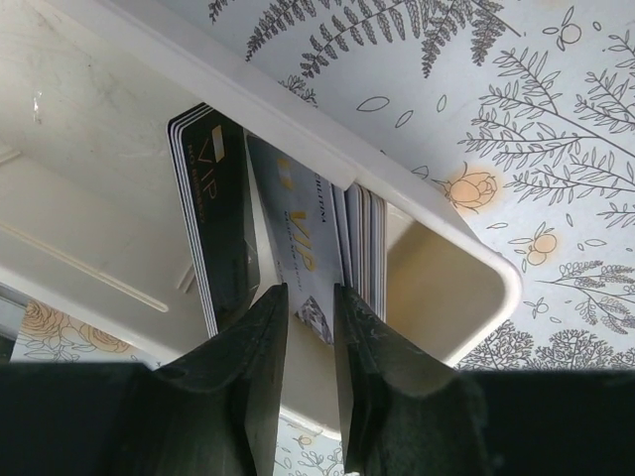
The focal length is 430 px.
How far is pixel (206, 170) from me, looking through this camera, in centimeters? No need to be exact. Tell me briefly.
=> The distance between the lens and pixel (206, 170) is 13 cm.
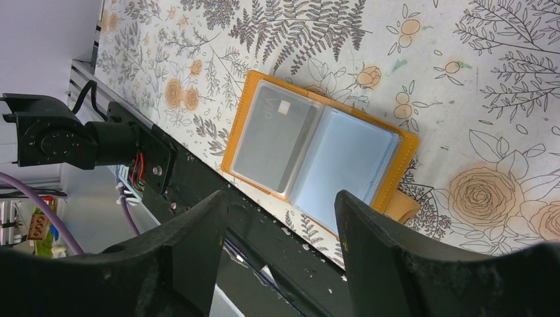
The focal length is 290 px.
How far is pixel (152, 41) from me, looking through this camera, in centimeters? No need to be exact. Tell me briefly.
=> The distance between the lens and pixel (152, 41) is 41 cm.
